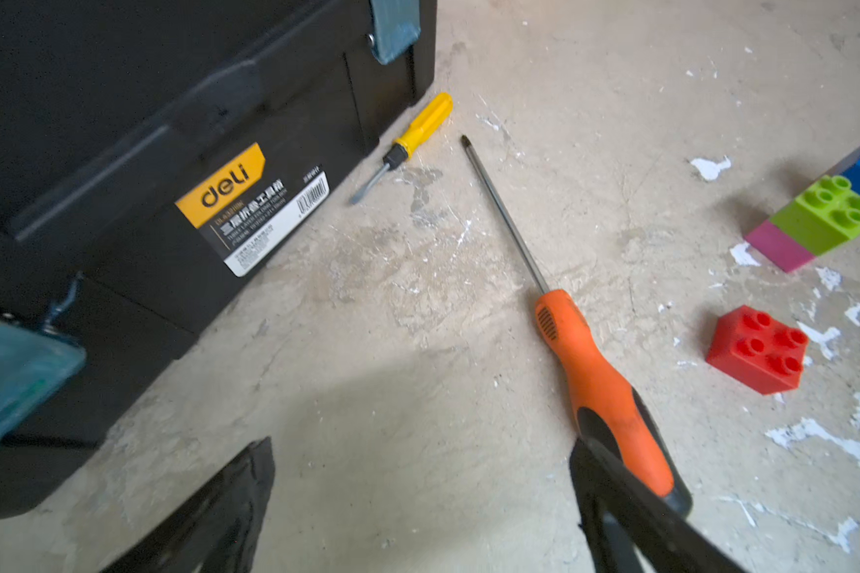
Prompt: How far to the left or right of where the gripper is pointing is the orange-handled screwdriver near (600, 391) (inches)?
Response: Relative to the jaws, the side-to-side position of the orange-handled screwdriver near (600, 391) is 3.3 inches right.

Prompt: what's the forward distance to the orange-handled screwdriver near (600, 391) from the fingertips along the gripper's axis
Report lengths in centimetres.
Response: Moving straight along its axis, the tool tip reaches the level of the orange-handled screwdriver near (600, 391) after 5.6 centimetres.

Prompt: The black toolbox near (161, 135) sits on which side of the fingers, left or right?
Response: To center on the black toolbox near (161, 135), the arm must translate left.

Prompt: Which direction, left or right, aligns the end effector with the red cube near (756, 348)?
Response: To line up with the red cube near (756, 348), the gripper must shift right.

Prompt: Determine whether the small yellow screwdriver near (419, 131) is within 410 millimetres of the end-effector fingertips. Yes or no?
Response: Yes

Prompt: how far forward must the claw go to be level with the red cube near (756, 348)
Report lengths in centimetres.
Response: Moving straight along its axis, the tool tip reaches the level of the red cube near (756, 348) after 7.6 centimetres.

